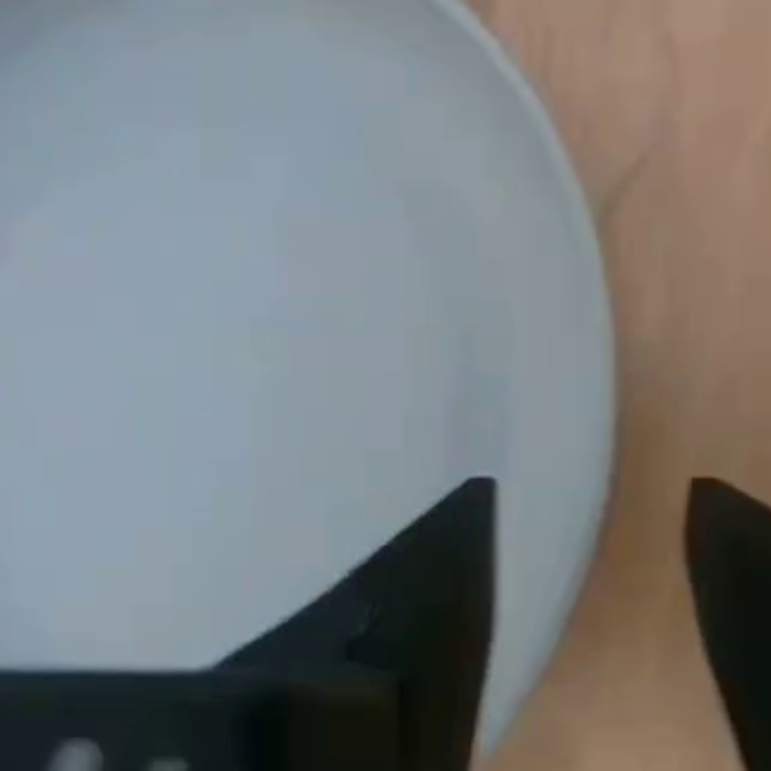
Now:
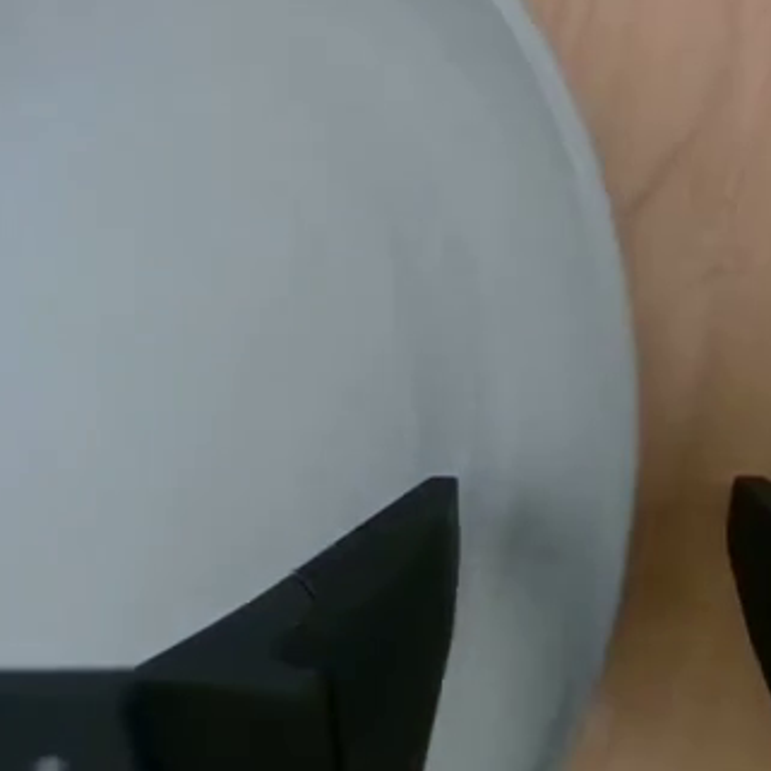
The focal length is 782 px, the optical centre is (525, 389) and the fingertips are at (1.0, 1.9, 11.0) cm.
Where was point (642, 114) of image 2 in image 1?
[610, 141]
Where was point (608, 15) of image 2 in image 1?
[583, 69]
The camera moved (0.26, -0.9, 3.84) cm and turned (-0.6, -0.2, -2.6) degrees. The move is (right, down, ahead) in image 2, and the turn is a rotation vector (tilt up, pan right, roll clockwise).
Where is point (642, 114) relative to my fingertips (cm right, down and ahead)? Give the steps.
Same point in image 1: (610, 141)
Lens distortion: small
Without the rotation = (610, 141) rotated by (0.6, 0.2, 2.6) degrees = (624, 136)
Disparity in y = 136 - 114 = 22 px
Pixels from centre = 136 - 389 = -253 px
Depth = (focal length * move down - pixels from centre * move ahead) / disparity = (782 * (-0.9) - (-253) * 3.84) / 22 = (-703.8 - (-971.52)) / 22 = 267.72 / 22 = 12.2 cm
Right of the camera = (x - centre x) * depth / focal length = (642 - 525) * 12.2 / 782 = 1.8 cm
Down from the camera = (y - centre y) * depth / focal length = (114 - 389) * 12.2 / 782 = -4.3 cm
Offset = (right, down, depth) - fingertips = (1.8, -4.3, 12.2) - (1.0, 1.9, 11.0) = (0.8, -6.2, 1.2) cm
Would the fingertips close on that exact spot? no
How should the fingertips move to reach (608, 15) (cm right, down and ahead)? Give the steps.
Same point in image 1: (583, 69)
Lens distortion: small
Without the rotation = (583, 69) rotated by (0.6, 0.2, 2.6) degrees = (601, 62)
Disparity in y = 62 - 15 = 47 px
Pixels from centre = 62 - 389 = -327 px
Depth = (focal length * move down - pixels from centre * move ahead) / disparity = (782 * (-0.9) - (-327) * 3.84) / 47 = (-703.8 - (-1255.68)) / 47 = 551.88 / 47 = 11.7 cm
Right of the camera = (x - centre x) * depth / focal length = (608 - 525) * 11.7 / 782 = 1.2 cm
Down from the camera = (y - centre y) * depth / focal length = (15 - 389) * 11.7 / 782 = -5.6 cm
Offset = (right, down, depth) - fingertips = (1.2, -5.6, 11.7) - (1.0, 1.9, 11.0) = (0.2, -7.5, 0.7) cm
Would the fingertips close on that exact spot? no
